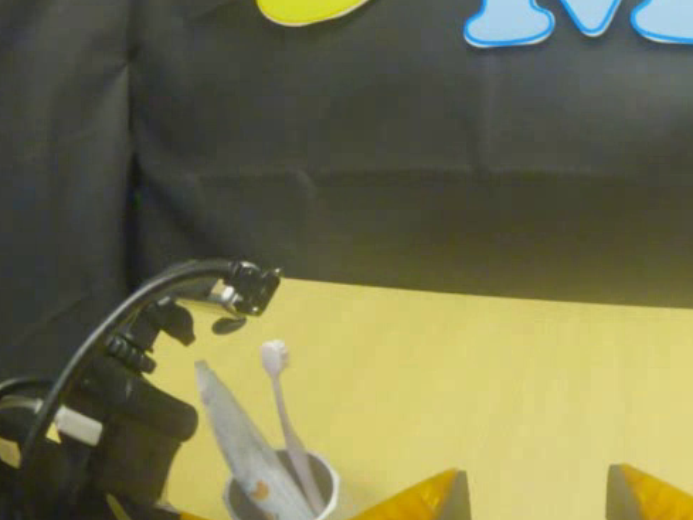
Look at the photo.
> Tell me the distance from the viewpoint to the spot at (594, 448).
30.6 centimeters or so.
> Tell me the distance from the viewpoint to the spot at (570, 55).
44.8 centimeters or so.
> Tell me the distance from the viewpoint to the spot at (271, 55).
70.7 centimeters or so.
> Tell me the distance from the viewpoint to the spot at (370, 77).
62.6 centimeters or so.
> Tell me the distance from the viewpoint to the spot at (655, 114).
40.7 centimeters or so.
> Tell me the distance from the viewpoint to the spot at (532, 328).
49.7 centimeters or so.
